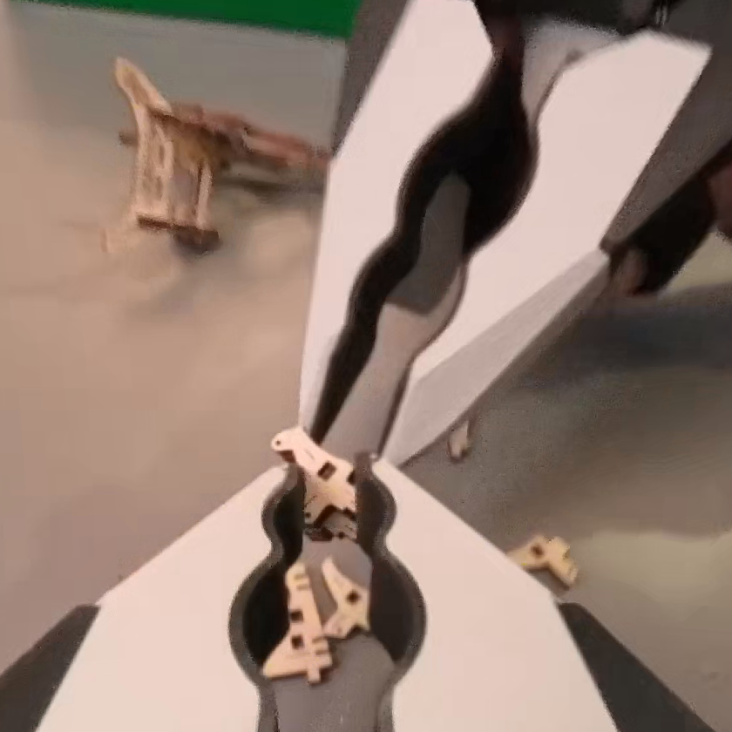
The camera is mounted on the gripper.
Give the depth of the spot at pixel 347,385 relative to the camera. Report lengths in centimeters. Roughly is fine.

17 centimeters

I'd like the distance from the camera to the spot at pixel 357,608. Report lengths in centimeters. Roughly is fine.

18 centimeters

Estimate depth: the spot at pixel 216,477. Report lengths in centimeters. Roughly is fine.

21 centimeters

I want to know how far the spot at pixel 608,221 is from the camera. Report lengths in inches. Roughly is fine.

6 inches

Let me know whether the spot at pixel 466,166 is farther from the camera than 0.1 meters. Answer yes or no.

yes

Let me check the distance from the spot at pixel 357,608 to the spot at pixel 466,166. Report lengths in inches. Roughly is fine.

5 inches

